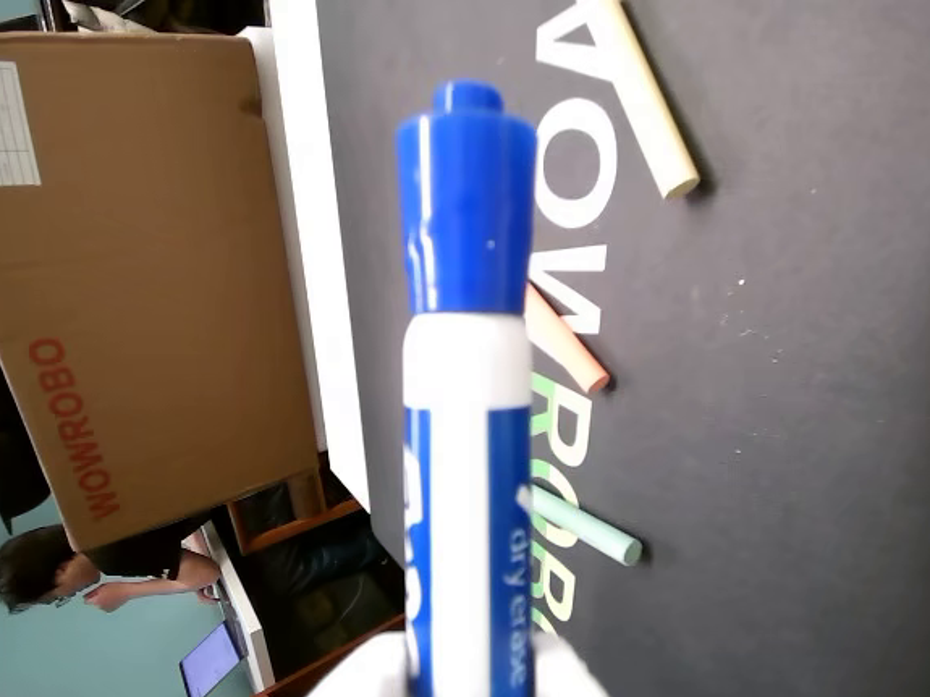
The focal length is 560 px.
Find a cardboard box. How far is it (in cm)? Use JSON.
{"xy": [139, 291], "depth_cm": 45.7}
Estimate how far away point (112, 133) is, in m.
0.414
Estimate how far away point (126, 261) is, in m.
0.445
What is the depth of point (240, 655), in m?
1.800
